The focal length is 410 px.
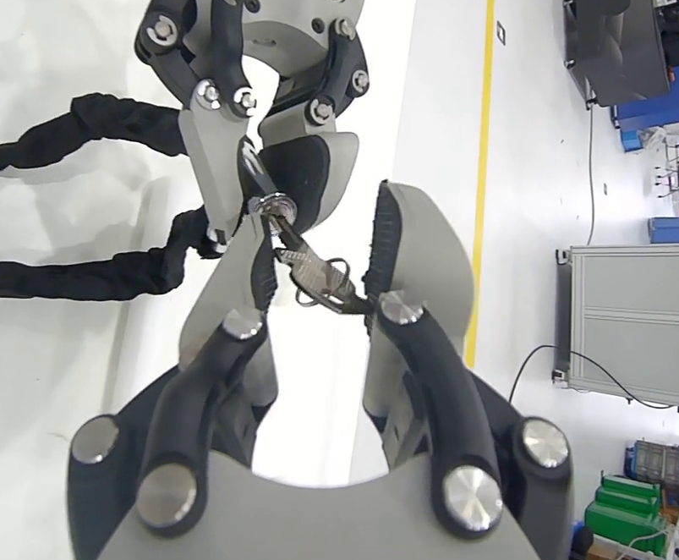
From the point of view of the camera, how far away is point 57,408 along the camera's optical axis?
29.5 centimetres

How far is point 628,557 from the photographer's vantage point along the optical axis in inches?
91.79

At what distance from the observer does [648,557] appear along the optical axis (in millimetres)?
2309

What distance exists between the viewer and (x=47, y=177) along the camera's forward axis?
0.917 feet

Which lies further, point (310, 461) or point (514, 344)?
point (514, 344)

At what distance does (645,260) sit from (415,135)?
1.916m

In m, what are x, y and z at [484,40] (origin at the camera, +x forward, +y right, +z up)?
(2.124, 0.815, 1.343)

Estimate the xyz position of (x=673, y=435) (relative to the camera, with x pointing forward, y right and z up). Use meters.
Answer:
(5.832, 4.693, -2.218)

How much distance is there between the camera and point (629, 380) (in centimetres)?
250.3

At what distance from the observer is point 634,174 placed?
5.475m

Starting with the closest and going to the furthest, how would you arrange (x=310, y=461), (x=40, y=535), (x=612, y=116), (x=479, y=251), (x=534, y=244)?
(x=40, y=535) → (x=310, y=461) → (x=479, y=251) → (x=534, y=244) → (x=612, y=116)

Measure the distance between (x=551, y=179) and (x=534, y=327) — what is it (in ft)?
3.704

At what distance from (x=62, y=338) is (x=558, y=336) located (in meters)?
3.109

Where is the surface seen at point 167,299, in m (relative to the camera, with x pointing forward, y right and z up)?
(0.333, -0.142, -0.017)

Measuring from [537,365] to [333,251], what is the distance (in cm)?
247.6

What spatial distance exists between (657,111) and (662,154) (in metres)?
3.664

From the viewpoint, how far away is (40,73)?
10.66 inches

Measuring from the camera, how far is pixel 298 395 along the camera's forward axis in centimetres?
44.8

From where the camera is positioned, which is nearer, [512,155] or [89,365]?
[89,365]

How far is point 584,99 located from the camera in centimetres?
367.8

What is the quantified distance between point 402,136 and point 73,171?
1.425m

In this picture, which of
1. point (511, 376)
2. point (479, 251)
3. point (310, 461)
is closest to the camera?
point (310, 461)
